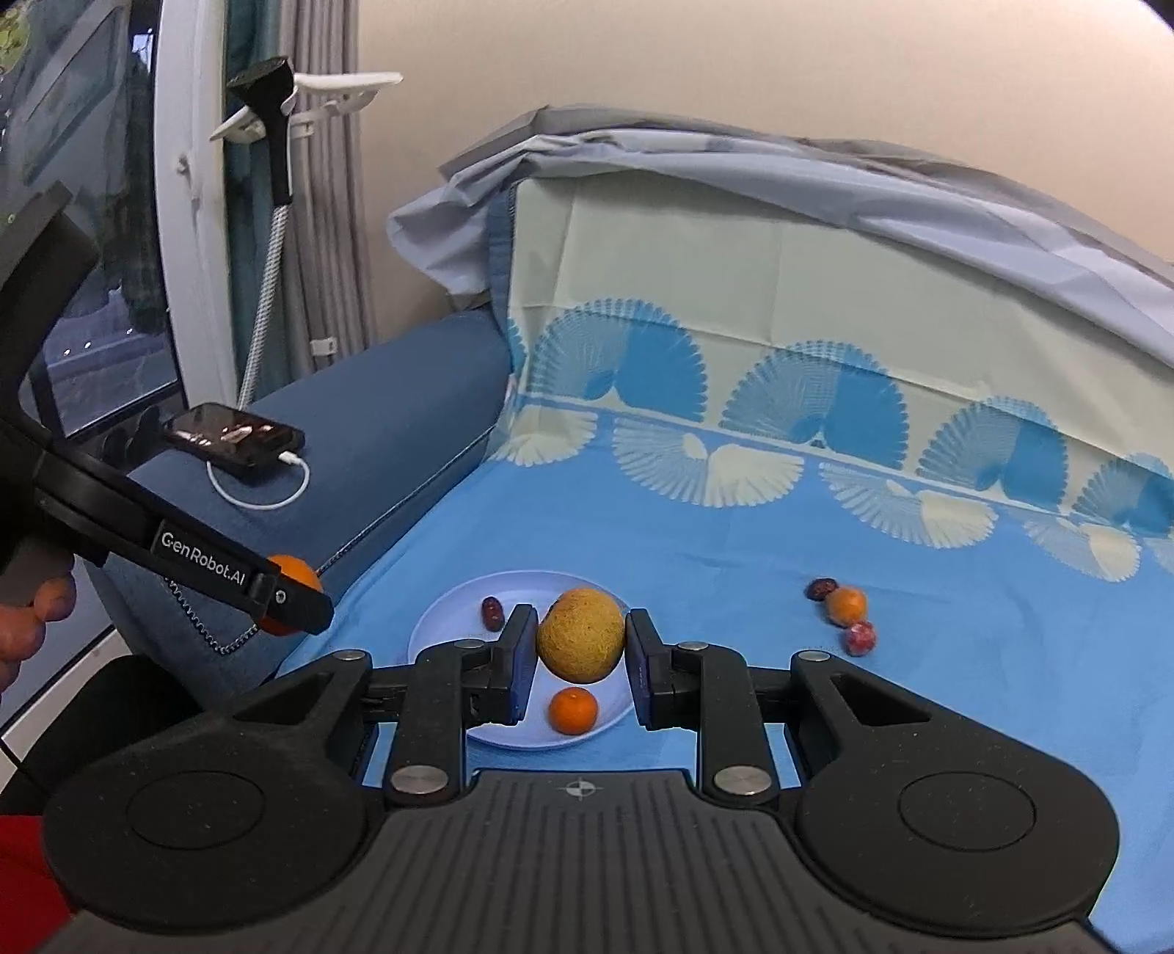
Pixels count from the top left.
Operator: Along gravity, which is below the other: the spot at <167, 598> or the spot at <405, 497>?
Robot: spot at <405, 497>
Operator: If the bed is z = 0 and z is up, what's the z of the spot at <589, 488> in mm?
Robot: 0
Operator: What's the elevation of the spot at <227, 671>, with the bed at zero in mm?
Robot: 70
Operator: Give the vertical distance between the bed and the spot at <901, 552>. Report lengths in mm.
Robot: 0
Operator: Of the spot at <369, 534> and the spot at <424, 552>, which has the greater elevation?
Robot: spot at <369, 534>
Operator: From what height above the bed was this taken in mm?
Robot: 366
